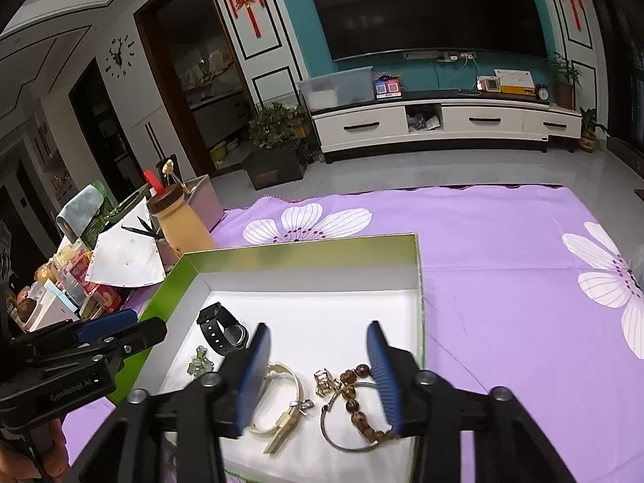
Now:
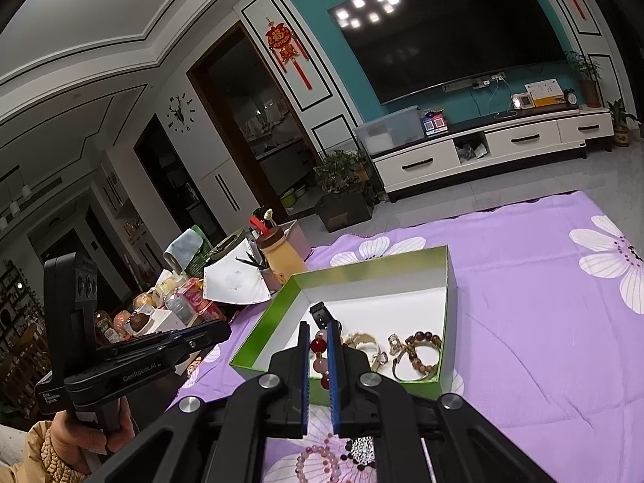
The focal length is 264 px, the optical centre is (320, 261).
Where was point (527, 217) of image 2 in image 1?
[507, 205]
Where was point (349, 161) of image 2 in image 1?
[287, 116]
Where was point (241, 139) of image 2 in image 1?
[177, 86]
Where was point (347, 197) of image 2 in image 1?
[279, 154]
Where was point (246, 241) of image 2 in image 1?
[144, 200]
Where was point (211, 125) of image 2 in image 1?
[148, 70]
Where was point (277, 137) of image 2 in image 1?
[216, 87]
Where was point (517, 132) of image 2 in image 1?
[476, 112]
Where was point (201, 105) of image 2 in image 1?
[142, 49]
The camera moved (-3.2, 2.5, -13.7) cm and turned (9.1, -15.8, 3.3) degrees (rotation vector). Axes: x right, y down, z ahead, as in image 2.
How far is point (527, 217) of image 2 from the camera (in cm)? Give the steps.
Same point in image 1: (507, 205)
Lens distortion: too large to triangulate
Depth by eye ≈ 37.7 cm
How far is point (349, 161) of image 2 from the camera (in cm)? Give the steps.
Same point in image 1: (287, 116)
Lens distortion: too large to triangulate
Depth by eye ≈ 196.8 cm
